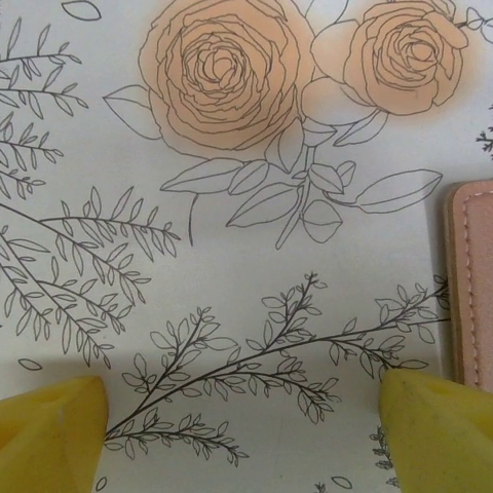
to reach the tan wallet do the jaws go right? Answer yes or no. yes
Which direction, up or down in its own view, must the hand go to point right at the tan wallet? up
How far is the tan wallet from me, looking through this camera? about 89 millimeters
